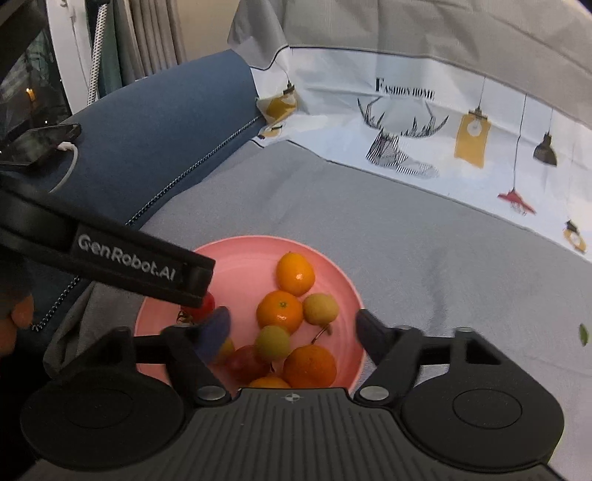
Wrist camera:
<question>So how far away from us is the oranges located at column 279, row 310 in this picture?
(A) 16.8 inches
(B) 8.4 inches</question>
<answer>B</answer>
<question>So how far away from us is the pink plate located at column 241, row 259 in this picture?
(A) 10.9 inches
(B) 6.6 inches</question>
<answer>A</answer>
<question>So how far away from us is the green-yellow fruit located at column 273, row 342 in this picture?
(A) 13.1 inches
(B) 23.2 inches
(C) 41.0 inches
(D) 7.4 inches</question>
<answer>D</answer>
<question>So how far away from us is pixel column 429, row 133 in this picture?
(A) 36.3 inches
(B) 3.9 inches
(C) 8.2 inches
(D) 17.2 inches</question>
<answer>D</answer>
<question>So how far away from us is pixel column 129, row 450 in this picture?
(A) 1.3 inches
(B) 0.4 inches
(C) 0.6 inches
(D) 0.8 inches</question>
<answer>A</answer>
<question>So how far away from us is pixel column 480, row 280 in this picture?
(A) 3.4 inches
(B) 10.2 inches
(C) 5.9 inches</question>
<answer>B</answer>
